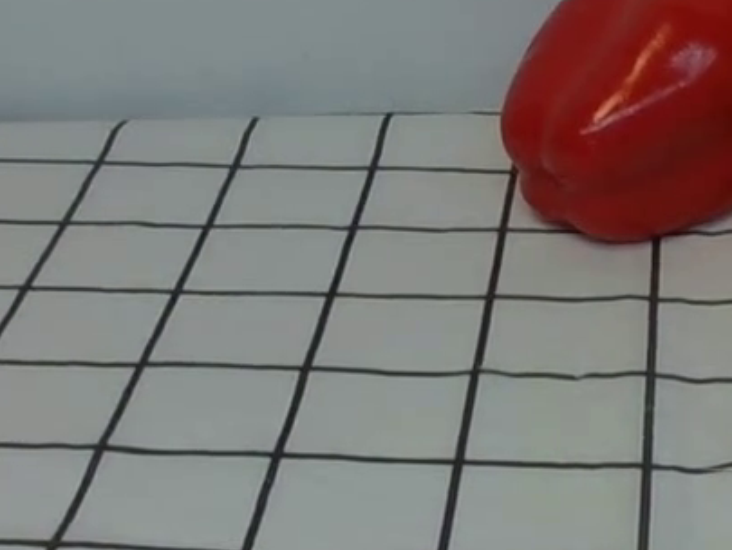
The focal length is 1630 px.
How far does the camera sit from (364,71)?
1.771 feet

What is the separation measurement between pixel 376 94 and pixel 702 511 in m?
0.224

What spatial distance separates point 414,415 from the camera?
40.4 centimetres

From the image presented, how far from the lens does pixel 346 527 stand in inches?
14.56

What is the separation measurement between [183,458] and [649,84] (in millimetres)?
159

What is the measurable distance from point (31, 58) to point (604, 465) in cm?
26.1

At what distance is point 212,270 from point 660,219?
0.128 metres

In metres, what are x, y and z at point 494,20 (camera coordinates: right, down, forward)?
(0.041, -0.080, 0.526)

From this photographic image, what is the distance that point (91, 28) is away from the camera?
0.541m

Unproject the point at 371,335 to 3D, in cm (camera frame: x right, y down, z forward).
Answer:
(0.1, 1.6, 43.5)

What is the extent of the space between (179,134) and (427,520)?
0.698 feet

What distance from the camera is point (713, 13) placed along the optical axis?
1.459 feet

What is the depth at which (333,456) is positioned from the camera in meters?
0.392

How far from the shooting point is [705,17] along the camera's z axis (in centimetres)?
44.4

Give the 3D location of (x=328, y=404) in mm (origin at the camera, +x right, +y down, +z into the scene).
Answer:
(-10, 33, 411)

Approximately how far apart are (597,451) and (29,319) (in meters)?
0.165

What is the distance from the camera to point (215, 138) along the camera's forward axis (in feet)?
1.764

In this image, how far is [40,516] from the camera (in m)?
0.380
